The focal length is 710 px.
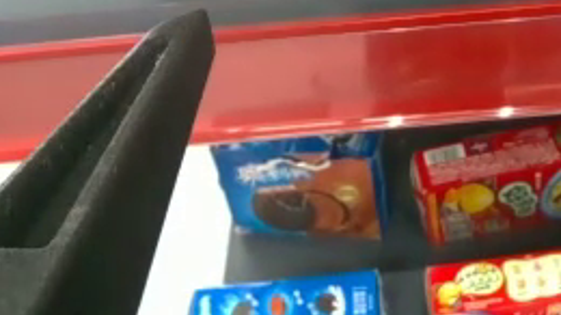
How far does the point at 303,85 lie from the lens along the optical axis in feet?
0.729

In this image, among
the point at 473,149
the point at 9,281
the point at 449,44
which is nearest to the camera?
the point at 9,281

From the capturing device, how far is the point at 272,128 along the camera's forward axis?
23.2 cm

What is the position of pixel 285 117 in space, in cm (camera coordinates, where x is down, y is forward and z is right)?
(-1.3, 23.0, 0.2)

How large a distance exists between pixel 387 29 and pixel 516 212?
15.44 inches

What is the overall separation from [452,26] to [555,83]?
0.038 metres

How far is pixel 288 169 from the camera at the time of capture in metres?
0.567

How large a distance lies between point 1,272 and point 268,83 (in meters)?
0.146

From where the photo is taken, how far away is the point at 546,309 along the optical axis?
462 mm

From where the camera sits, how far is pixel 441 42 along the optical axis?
8.14 inches

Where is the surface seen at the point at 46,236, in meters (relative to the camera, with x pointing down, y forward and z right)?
(0.009, 0.092, -0.027)

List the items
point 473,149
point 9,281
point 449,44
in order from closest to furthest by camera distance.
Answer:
point 9,281, point 449,44, point 473,149

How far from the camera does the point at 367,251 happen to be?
592 mm

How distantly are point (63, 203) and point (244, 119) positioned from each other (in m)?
0.137

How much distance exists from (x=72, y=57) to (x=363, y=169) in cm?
34.5

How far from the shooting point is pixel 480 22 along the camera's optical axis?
20.2 cm

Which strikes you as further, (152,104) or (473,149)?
(473,149)

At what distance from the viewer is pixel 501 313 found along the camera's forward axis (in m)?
0.465

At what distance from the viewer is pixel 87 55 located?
22.8cm

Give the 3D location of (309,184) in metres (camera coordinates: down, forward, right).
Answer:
(0.021, 0.571, 0.025)

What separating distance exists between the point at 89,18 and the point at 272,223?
39.7 centimetres

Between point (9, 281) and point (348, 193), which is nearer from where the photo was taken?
point (9, 281)

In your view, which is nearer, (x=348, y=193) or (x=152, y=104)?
(x=152, y=104)
